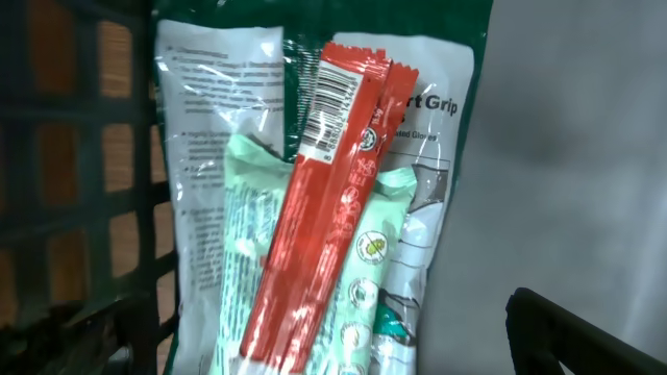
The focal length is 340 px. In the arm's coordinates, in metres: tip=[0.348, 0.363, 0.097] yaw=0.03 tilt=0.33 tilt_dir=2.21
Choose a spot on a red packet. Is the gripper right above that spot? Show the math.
Red packet: pixel (324, 198)
Spot straight below the gripper: (349, 263)
Gap right in the image ≈ -0.008 m
Gap up in the image ≈ 0.025 m
Image right, in the arm's axes = (cos(yaw), sin(yaw)) = (cos(0.03), sin(0.03)) = (1.000, 0.030)
Image up, in the arm's axes = (-sin(yaw), cos(yaw)) = (-0.030, 1.000)
Move = gap right × image right + gap up × image up = -0.008 × (1.000, 0.030) + 0.025 × (-0.030, 1.000) = (-0.009, 0.025) m
Goal = tip + move = (0.348, 0.363) + (-0.009, 0.025) = (0.339, 0.388) m
Length of the move = √((-0.009)² + 0.025²) = 0.027 m
Lined up (within 0.02 m)? 0.027 ≥ 0.02, so no
